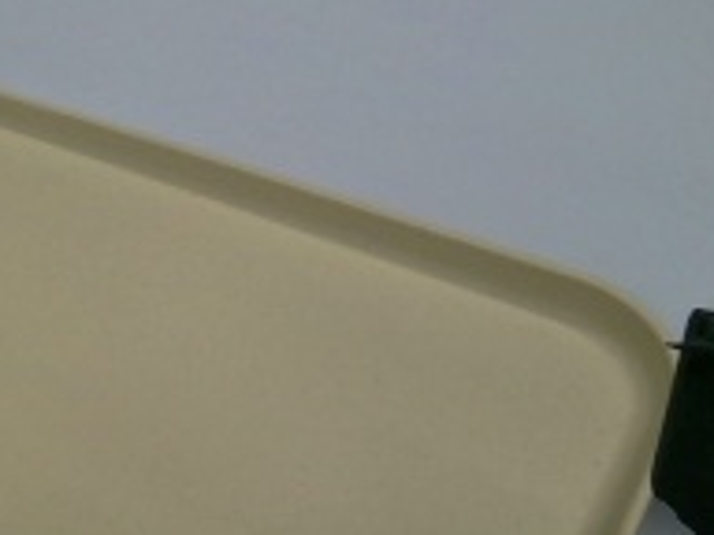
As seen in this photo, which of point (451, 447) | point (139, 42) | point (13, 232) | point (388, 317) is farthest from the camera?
point (139, 42)

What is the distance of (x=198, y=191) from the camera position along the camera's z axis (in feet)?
0.94

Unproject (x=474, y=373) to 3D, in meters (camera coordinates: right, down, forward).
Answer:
(0.030, 0.029, 0.229)

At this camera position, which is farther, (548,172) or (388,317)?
(548,172)

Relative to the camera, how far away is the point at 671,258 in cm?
26.9

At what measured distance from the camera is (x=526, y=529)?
19.4 centimetres

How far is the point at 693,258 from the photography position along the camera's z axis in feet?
0.88

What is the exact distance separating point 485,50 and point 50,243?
20.3cm

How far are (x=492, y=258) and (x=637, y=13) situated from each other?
19.1 cm

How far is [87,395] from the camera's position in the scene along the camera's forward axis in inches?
8.70

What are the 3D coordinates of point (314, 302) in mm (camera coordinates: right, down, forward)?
(-14, 11, 248)

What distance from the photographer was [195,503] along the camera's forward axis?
0.20m

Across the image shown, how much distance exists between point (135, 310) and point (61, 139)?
10.4 centimetres

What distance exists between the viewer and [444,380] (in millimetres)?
227

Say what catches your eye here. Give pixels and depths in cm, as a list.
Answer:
- tray (105,399): 22.0 cm

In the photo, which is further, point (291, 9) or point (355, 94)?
point (291, 9)

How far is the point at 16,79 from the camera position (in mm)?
356

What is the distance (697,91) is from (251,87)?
0.17 metres
